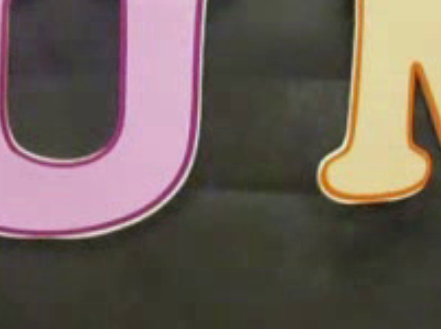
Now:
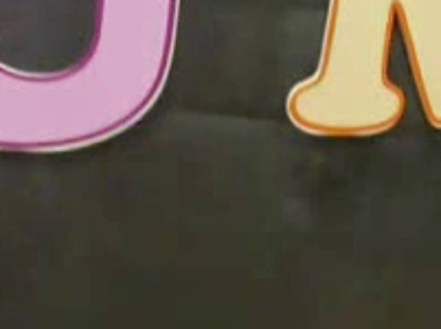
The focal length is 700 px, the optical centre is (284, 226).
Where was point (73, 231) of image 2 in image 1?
[111, 312]
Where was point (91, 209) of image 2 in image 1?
[127, 289]
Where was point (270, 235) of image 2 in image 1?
[308, 304]
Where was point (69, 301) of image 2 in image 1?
out of view
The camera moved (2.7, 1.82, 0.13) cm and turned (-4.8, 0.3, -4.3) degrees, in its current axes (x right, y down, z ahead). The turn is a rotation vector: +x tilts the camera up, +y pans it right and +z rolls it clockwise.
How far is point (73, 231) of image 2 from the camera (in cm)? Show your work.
Same point in image 1: (111, 312)
Lens distortion: too large to triangulate
Estimated depth ≈ 58.9 cm
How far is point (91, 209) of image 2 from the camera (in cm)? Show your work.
Same point in image 1: (127, 289)
Lens distortion: too large to triangulate
Estimated depth ≈ 58.6 cm
